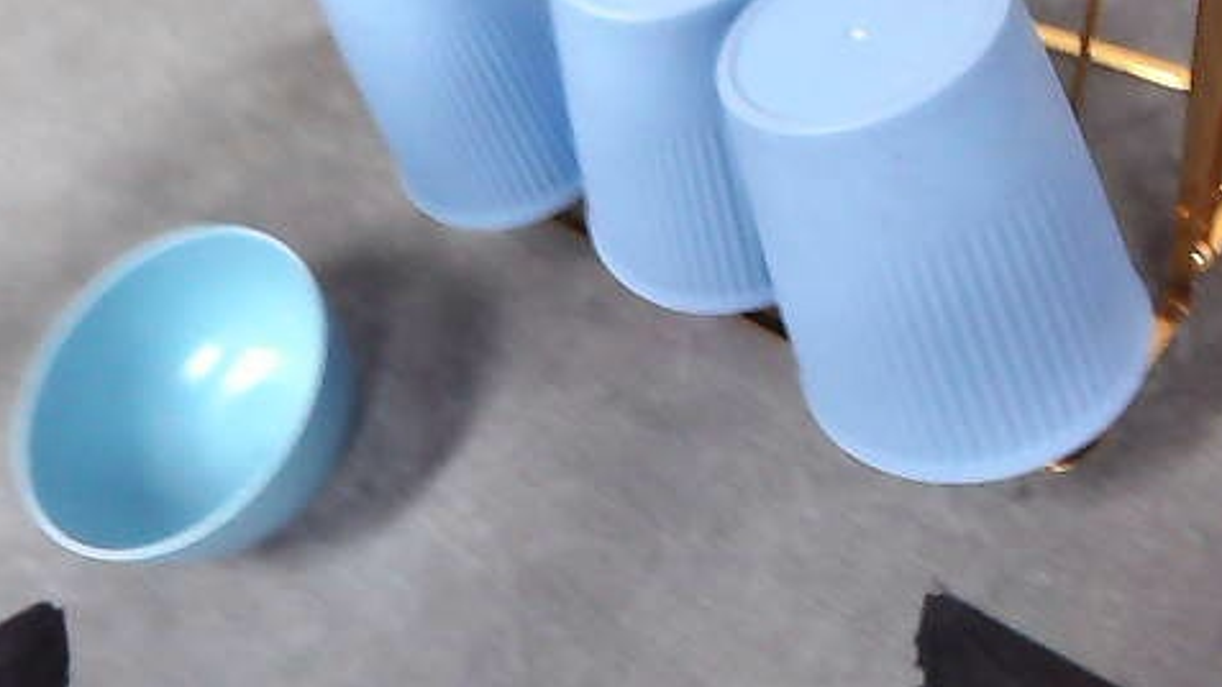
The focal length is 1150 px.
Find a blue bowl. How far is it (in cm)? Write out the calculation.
Position in the image: (190, 396)
Opposite edges: (22, 483), (336, 326)
Size in the image = √((336 - 22)² + (483 - 326)²) = 351 px
True size ≈ 11.8 cm
Distance from the camera = focal length · true size / size in the image = 1150 · 11.8 / 351 = 38.7 cm
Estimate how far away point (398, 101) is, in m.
0.332
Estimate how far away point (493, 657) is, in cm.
35.1
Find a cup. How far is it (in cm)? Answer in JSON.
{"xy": [964, 301], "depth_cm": 23.0}
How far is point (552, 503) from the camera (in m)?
0.365
